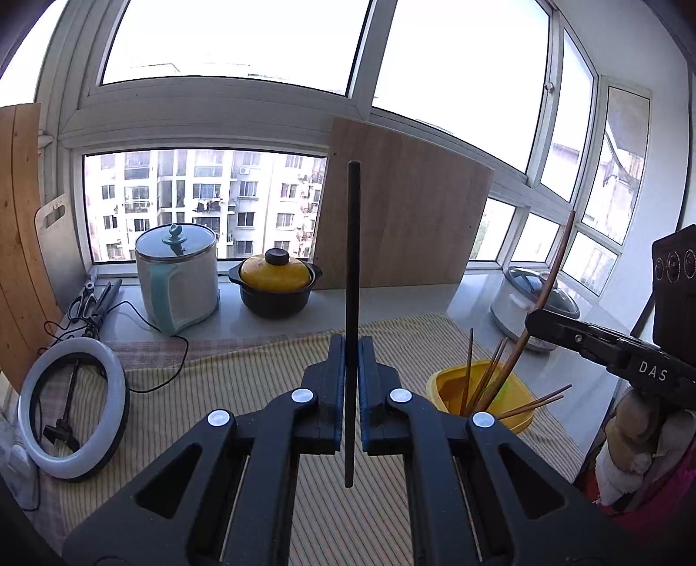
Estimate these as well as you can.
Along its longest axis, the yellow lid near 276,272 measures 14.4 centimetres.
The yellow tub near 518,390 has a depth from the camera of 28.7 centimetres.
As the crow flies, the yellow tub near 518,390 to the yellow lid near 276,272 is 46.1 centimetres.
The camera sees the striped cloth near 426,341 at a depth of 56.5 centimetres.
